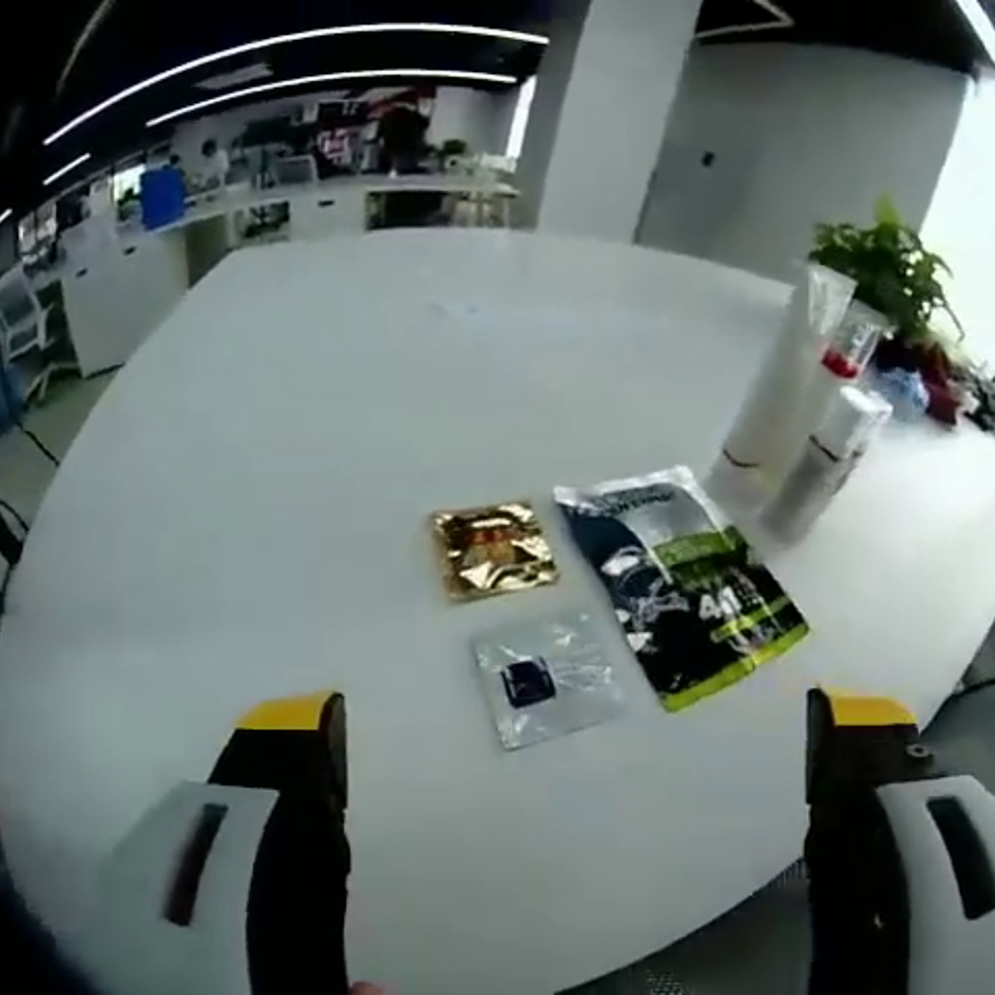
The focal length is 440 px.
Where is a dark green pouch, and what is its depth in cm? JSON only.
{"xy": [683, 585], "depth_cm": 25.6}
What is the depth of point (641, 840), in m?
0.15
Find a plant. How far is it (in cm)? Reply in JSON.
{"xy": [888, 266], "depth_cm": 63.7}
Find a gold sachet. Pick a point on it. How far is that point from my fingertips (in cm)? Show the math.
Where the fingertips would meet: at (554, 678), depth ≈ 12.4 cm
Gold sachet: at (492, 548), depth ≈ 25.5 cm
Ahead = object depth − fingertip depth = 25.5 − 12.4 = 13.1 cm
Right of the fingertips ≈ -3.9 cm
Down from the fingertips ≈ -2.8 cm
Distance = √(ahead² + right² + down²) = √(13.1² + (-3.9)² + (-2.8)²) = 14.0 cm
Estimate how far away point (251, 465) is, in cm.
25.9
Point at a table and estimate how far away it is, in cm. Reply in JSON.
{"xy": [272, 457], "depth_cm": 26.8}
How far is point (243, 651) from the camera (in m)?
0.17
